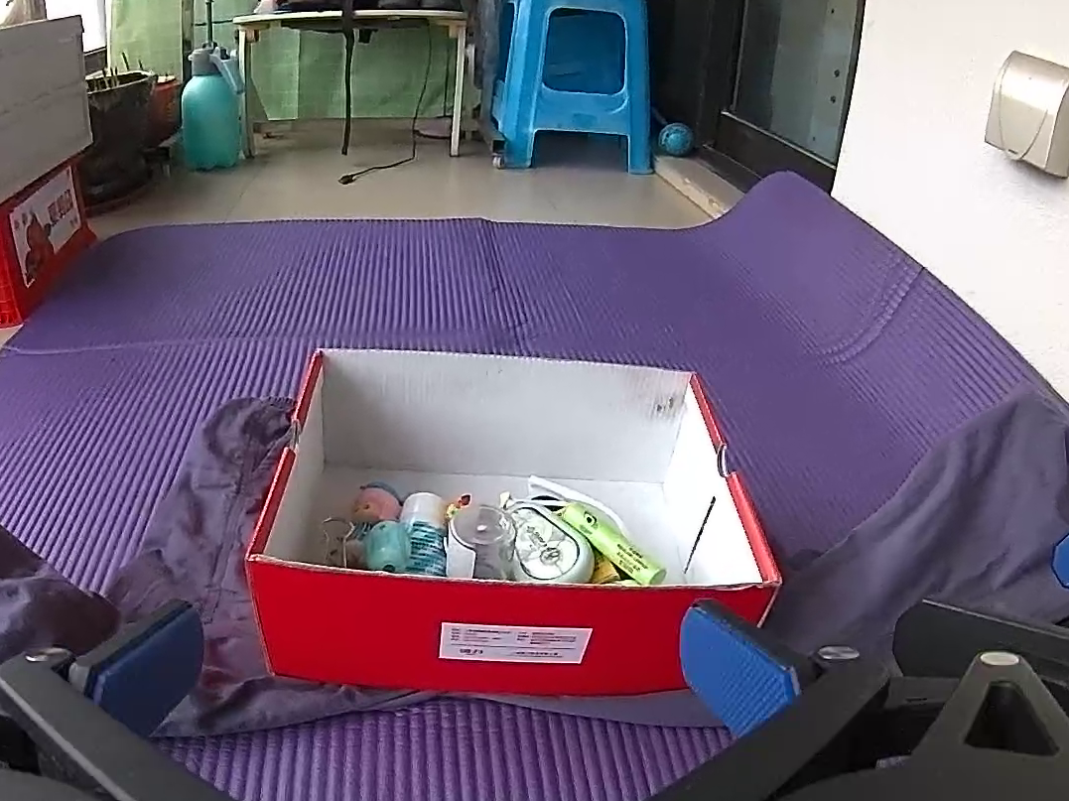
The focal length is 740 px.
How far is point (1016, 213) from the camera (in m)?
0.56
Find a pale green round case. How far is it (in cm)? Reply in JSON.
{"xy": [551, 553], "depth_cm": 46.1}
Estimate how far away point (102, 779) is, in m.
0.06
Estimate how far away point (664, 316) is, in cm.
89.0
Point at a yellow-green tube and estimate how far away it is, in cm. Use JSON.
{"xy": [615, 548], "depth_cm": 44.9}
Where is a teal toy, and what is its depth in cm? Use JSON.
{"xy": [387, 543], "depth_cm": 45.7}
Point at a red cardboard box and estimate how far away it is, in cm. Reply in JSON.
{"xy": [511, 637], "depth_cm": 38.2}
